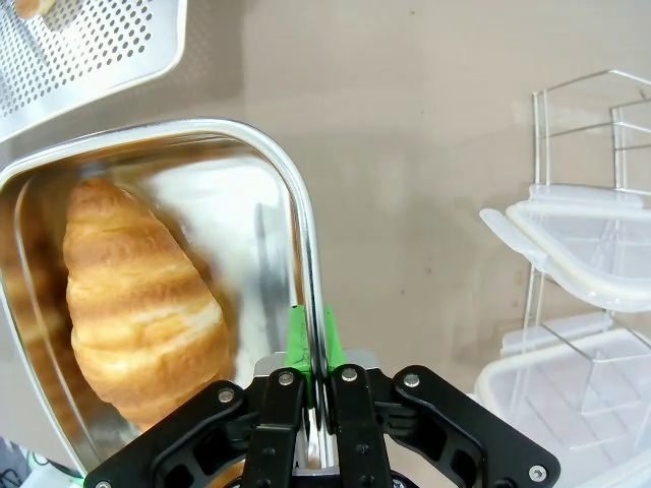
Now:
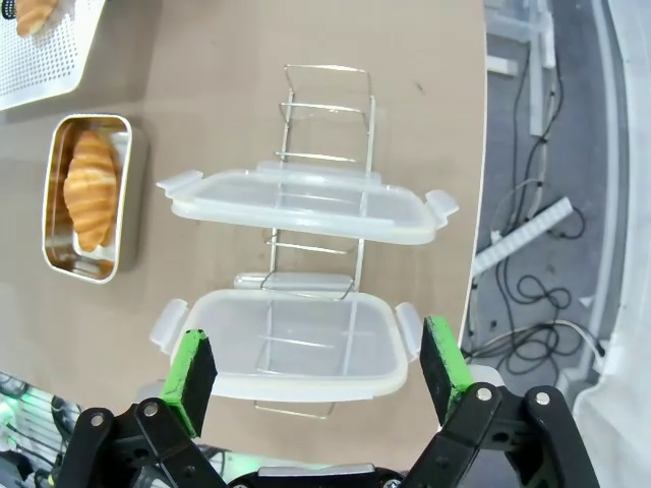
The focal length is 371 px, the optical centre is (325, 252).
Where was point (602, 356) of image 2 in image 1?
out of view
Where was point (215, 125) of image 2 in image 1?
[447, 134]
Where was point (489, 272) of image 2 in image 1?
hidden
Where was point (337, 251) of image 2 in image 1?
hidden
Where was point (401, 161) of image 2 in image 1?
[641, 180]
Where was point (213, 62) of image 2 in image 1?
[425, 43]
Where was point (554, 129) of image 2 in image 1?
hidden
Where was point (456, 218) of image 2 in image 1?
out of view
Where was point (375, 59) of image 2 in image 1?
[607, 62]
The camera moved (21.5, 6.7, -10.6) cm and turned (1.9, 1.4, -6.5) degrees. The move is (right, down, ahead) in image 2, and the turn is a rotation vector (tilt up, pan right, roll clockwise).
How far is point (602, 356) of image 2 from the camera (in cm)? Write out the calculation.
Match in image 1: out of view, so can't triangulate
Depth by eye: about 111.7 cm
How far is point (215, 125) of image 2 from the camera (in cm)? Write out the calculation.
Match in image 1: (447, 134)
Lens distortion: too large to triangulate
Depth by eye: about 37.5 cm
